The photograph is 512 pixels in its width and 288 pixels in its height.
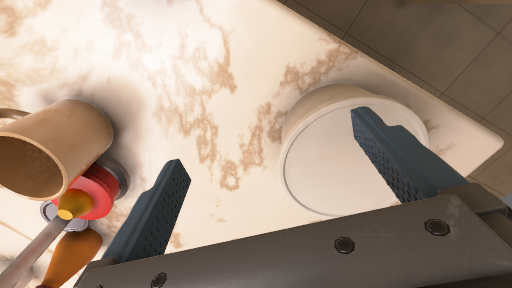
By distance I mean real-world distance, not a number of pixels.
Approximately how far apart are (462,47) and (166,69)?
1.38 meters

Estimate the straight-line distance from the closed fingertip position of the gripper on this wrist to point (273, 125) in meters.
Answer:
0.14

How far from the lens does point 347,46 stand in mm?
247

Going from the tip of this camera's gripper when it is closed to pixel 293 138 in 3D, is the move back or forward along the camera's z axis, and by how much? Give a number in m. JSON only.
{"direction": "forward", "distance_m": 0.057}

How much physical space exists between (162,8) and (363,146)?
0.22 metres

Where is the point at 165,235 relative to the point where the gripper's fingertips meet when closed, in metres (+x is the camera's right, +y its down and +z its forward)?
(-0.052, 0.044, -0.031)

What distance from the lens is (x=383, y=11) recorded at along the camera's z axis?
1022 millimetres

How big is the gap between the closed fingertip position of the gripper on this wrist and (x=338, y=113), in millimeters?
84

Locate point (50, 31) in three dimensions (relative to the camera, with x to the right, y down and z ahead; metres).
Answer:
(-0.204, -0.112, 0.238)

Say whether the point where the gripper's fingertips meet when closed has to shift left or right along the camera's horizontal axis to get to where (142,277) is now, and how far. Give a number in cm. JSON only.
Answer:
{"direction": "left", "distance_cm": 3.8}

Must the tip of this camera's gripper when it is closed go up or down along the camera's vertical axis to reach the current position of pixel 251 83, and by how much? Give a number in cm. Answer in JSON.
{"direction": "up", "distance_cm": 6.9}

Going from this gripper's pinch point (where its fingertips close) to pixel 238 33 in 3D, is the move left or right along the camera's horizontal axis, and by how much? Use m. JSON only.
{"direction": "left", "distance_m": 0.022}

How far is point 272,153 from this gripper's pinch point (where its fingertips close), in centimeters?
15.5

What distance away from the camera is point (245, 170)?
0.32 meters

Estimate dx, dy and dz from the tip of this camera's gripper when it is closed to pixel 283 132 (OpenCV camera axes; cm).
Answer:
(2.5, -1.5, 11.0)

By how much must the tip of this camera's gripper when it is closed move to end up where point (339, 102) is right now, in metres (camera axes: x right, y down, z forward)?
(0.063, -0.036, 0.040)

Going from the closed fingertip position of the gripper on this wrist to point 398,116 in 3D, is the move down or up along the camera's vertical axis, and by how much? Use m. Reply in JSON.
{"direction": "up", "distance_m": 0.026}

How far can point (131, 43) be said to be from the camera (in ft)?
0.80

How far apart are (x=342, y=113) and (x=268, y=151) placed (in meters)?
0.12

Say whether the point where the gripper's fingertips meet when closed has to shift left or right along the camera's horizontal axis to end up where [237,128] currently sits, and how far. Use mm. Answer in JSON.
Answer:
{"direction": "left", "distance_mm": 28}
